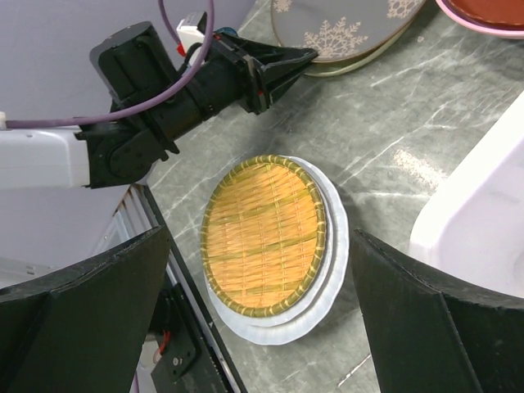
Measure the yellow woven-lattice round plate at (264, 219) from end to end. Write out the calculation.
Physical size ~ 17.4 cm
Edge pixels: (263, 155), (263, 316)
Size in pixels = 316 - 155 = 161 px
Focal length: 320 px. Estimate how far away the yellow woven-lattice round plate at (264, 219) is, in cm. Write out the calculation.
Distance from the camera = focal length * physical size / size in pixels = 320 * 17.4 / 161 = 34.6 cm
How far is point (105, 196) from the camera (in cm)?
67.3
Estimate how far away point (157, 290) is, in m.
0.135
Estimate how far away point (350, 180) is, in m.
0.357
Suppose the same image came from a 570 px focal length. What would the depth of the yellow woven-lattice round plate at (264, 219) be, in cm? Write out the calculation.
Distance from the camera = focal length * physical size / size in pixels = 570 * 17.4 / 161 = 61.6 cm
